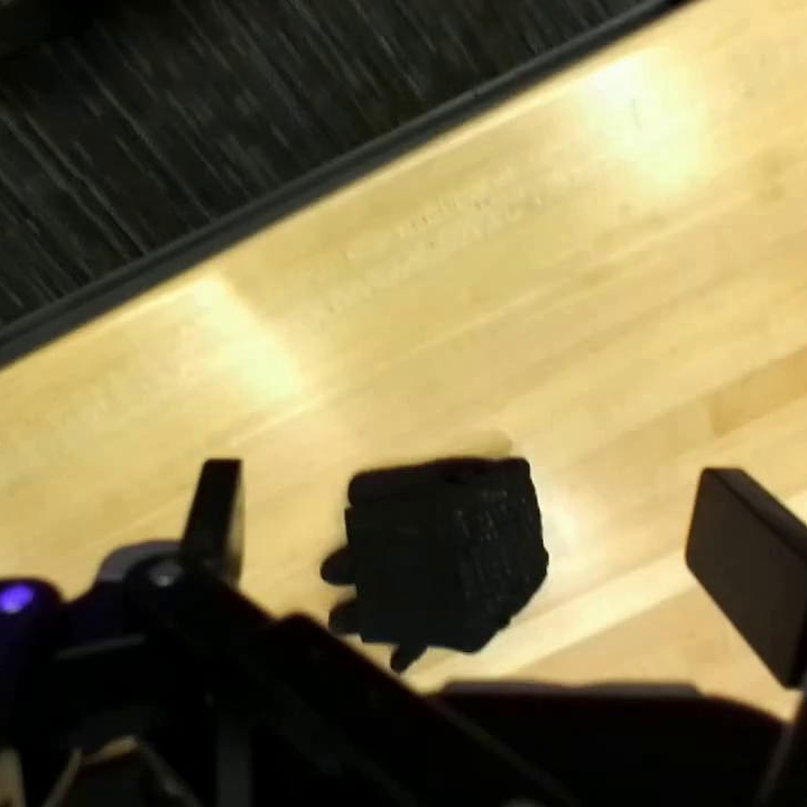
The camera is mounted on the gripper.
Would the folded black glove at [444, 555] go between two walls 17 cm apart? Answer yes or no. yes
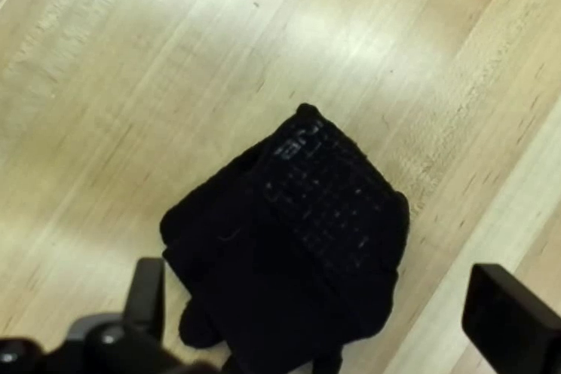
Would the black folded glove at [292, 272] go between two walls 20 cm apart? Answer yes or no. yes
